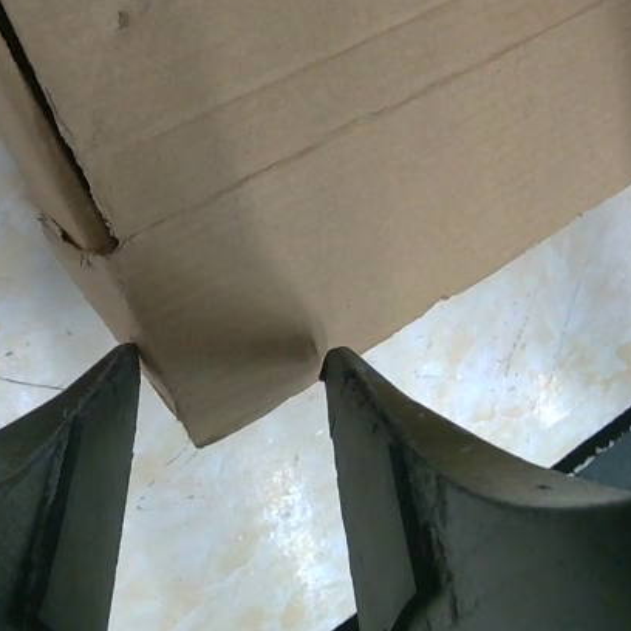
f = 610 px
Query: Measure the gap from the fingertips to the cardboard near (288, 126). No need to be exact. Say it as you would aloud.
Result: six centimetres
